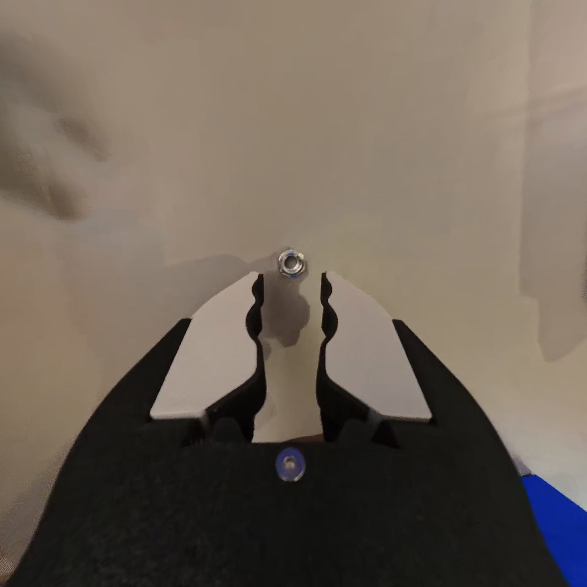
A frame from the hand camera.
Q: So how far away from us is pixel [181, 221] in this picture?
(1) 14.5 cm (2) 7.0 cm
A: (1) 14.5 cm
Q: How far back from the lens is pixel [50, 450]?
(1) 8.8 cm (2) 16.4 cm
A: (2) 16.4 cm
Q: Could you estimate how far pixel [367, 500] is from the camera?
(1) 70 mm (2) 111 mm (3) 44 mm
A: (3) 44 mm
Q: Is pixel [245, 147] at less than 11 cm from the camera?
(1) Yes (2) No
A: (2) No
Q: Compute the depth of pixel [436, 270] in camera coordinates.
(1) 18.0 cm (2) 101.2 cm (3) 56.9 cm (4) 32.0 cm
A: (1) 18.0 cm
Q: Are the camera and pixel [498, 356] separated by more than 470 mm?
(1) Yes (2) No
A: (2) No
